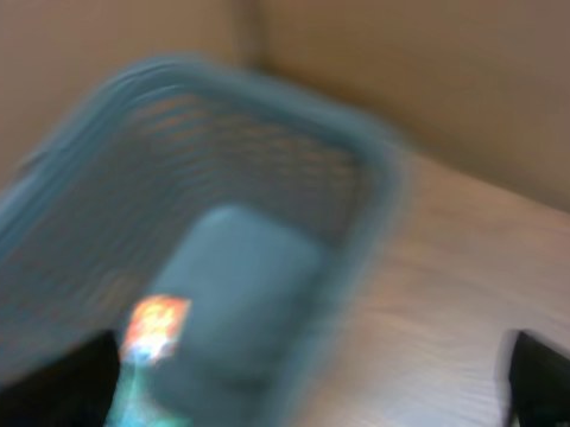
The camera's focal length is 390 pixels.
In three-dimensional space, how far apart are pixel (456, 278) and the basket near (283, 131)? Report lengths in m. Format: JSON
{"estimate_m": 0.341}
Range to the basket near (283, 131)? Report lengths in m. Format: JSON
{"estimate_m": 0.367}
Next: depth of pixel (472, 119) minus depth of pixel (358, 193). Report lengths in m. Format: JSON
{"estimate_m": 0.155}
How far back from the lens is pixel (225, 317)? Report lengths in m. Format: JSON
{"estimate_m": 0.527}
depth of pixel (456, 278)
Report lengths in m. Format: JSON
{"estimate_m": 0.532}
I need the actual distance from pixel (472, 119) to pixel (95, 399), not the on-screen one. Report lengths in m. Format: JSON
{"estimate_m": 0.568}
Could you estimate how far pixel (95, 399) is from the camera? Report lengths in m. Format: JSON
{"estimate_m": 0.084}
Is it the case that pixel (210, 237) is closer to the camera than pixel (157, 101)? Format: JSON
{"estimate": false}
